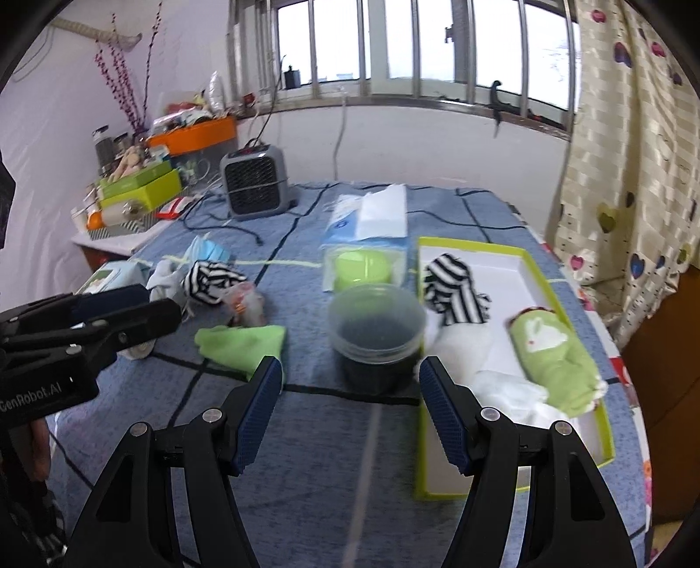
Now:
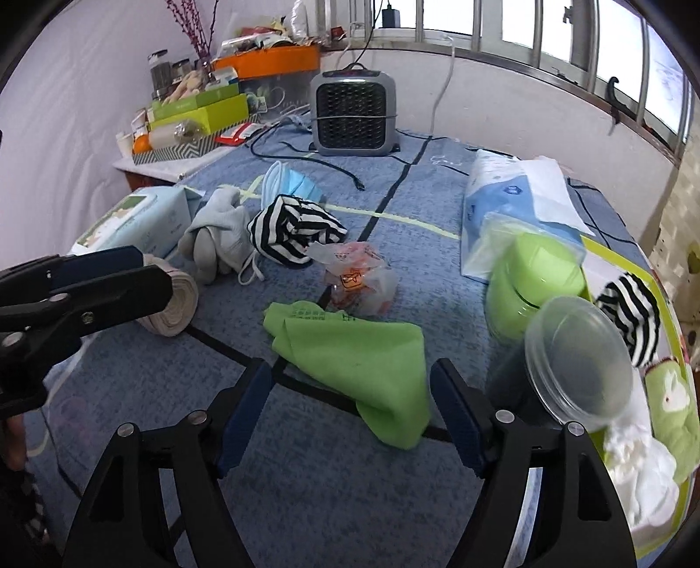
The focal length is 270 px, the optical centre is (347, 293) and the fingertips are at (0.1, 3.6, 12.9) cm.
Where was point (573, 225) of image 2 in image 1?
[392, 234]
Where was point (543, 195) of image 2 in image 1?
[373, 219]
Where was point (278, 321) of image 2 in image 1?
[202, 338]
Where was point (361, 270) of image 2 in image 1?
[241, 298]
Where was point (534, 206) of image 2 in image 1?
[356, 230]
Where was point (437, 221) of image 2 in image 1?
[311, 258]
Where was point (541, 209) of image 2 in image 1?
[362, 231]
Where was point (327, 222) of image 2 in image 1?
[228, 273]
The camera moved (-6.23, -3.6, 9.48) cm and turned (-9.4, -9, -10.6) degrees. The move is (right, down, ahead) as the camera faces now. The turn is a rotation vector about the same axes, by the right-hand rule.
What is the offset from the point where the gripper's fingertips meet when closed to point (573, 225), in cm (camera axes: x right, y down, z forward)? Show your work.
Match in image 1: (392, 234)
Lens distortion: too large to triangulate
Depth ≈ 12.7 cm
Right of the camera ≈ 14.9 cm
Down from the camera ≈ -4.5 cm
From the fingertips = (right, down, depth) - fingertips = (14.9, -4.5, 12.7) - (0.1, 3.6, 12.9) = (14.8, -8.1, -0.2) cm
Would closing now pinch that exact spot? no
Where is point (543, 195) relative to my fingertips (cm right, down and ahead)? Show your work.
Match in image 1: (373, 219)
Lens distortion: too large to triangulate
Depth ≈ 15.3 cm
Right of the camera ≈ 14.6 cm
Down from the camera ≈ -7.3 cm
From the fingertips = (right, down, depth) - fingertips = (14.6, -7.3, 15.3) - (0.1, 3.6, 12.9) = (14.5, -10.9, 2.4) cm
Would closing now pinch that exact spot? no
